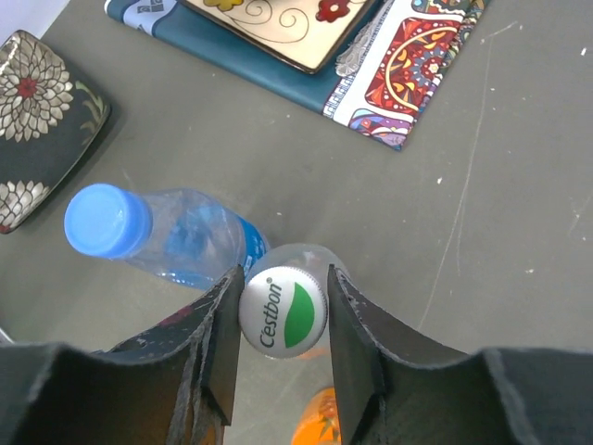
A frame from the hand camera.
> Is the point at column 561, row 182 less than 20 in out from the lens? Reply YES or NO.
YES.
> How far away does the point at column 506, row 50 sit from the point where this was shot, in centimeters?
36.1 cm.
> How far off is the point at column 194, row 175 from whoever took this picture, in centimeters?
39.6 cm.
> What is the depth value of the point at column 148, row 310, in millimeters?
378 mm.
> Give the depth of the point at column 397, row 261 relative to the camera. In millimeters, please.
344 mm.
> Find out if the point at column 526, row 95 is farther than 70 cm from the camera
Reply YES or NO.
NO.
